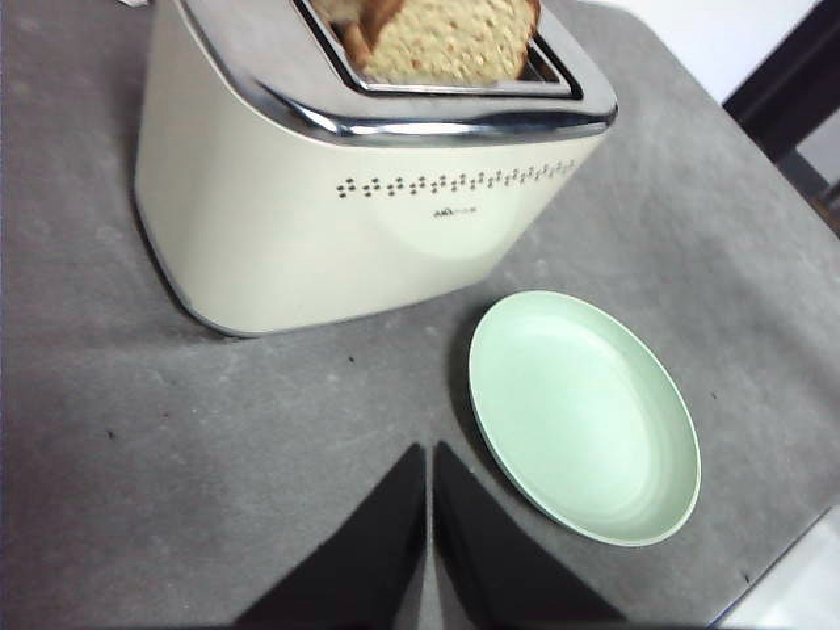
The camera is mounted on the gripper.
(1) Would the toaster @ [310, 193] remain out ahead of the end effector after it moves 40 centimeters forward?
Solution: Nope
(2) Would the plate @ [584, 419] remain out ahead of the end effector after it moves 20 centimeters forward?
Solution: Yep
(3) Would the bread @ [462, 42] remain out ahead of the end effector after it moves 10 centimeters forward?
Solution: Yep
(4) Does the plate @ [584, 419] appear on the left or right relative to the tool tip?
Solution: right
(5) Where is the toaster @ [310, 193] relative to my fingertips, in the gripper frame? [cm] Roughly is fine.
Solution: left: 5, up: 3, forward: 17
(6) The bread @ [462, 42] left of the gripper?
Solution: Nope
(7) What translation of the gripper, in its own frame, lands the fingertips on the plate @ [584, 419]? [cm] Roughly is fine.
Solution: right: 12, down: 17, forward: 30
